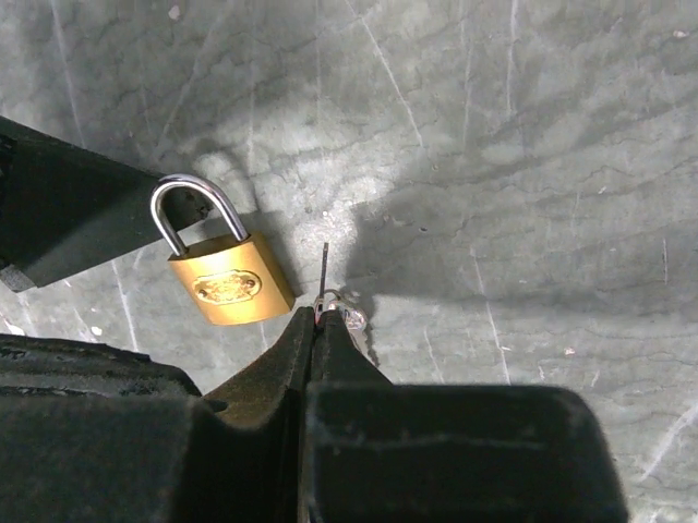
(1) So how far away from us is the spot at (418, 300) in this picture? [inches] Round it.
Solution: About 6 in.
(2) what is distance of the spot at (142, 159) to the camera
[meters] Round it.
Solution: About 0.17 m.
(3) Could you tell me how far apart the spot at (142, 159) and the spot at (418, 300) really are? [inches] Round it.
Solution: About 4 in.
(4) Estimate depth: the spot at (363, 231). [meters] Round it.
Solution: About 0.15 m.
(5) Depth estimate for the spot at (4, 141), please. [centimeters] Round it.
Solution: About 14 cm.
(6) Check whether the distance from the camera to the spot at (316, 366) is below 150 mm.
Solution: Yep.
